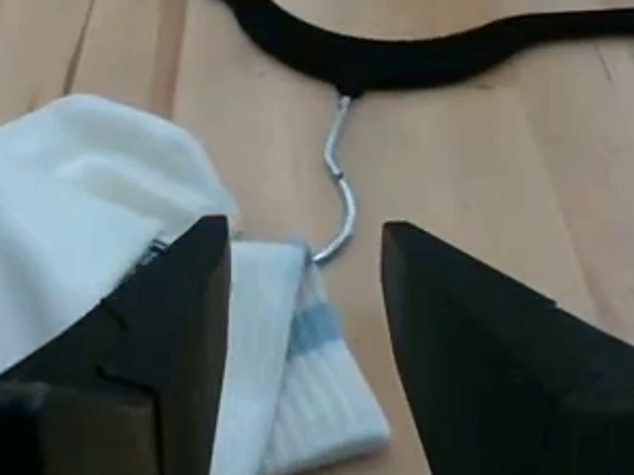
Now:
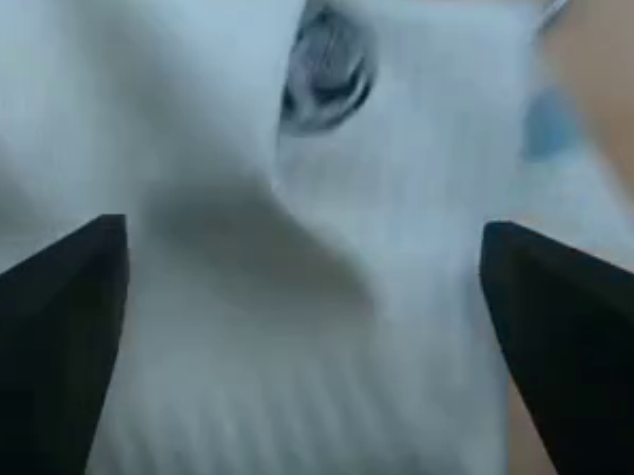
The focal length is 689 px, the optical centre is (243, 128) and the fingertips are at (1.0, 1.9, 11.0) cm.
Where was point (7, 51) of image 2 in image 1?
out of view
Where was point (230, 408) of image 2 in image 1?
out of view
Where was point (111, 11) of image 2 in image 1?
[17, 259]
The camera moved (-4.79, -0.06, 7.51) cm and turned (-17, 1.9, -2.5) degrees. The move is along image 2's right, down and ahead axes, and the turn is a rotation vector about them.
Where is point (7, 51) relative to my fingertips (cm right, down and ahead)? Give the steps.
Match in image 1: out of view, so can't triangulate
Depth ≈ 11.6 cm
Right of the camera = (x - centre x) · depth / focal length = (7 - 243) · 11.6 / 689 = -4.0 cm
Down from the camera = (y - centre y) · depth / focal length = (51 - 128) · 11.6 / 689 = -1.3 cm
From the fingertips = (right, down, depth) - fingertips = (-4.0, -1.3, 11.6) - (1.0, 1.9, 11.0) = (-5.0, -3.2, 0.6) cm
Is that point where the fingertips would close? no
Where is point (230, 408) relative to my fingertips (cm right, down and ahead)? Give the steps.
Match in image 1: out of view, so can't triangulate
Depth ≈ 9.8 cm
Right of the camera = (x - centre x) · depth / focal length = (230 - 243) · 9.8 / 689 = -0.2 cm
Down from the camera = (y - centre y) · depth / focal length = (408 - 128) · 9.8 / 689 = 4.0 cm
From the fingertips = (right, down, depth) - fingertips = (-0.2, 4.0, 9.8) - (1.0, 1.9, 11.0) = (-1.2, 2.1, -1.2) cm
Is that point where the fingertips would close? maybe
